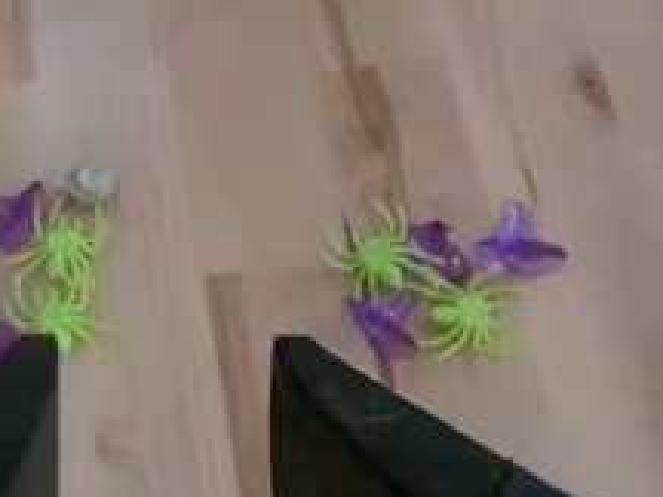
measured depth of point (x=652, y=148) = 322 millimeters
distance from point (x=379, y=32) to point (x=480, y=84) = 37 millimeters
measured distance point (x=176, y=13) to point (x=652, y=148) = 153 millimeters
